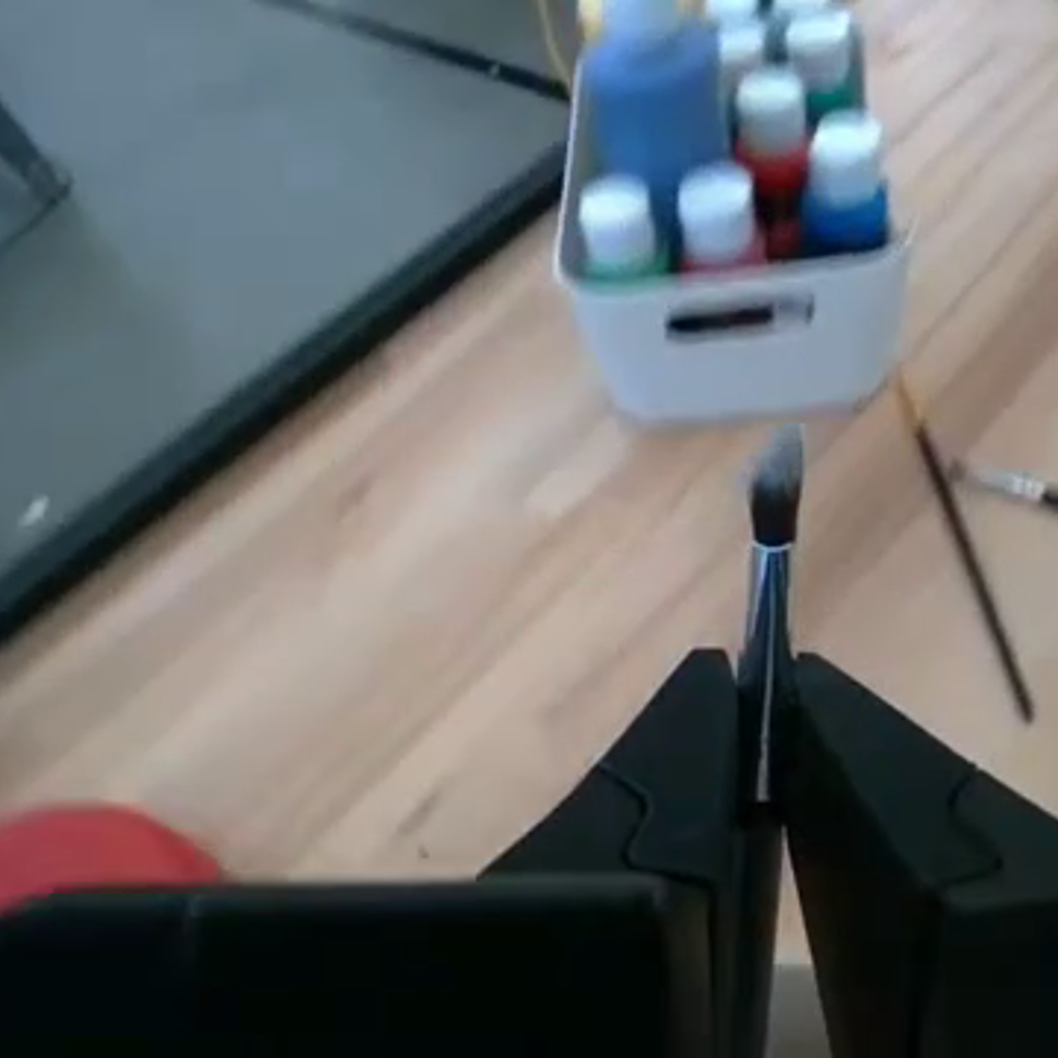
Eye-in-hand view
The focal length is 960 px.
From this photo, how wide is the bottle located at (712, 195)? I need it in meters. Answer in a sentence. The real width of the bottle located at (712, 195) is roughly 0.027 m.
how far between the bottle located at (712, 195) and the thin dark paintbrush located at (1021, 486)
I need it in meters. Answer in a sentence. The thin dark paintbrush located at (1021, 486) lies at a distance from the bottle located at (712, 195) of about 0.163 m.
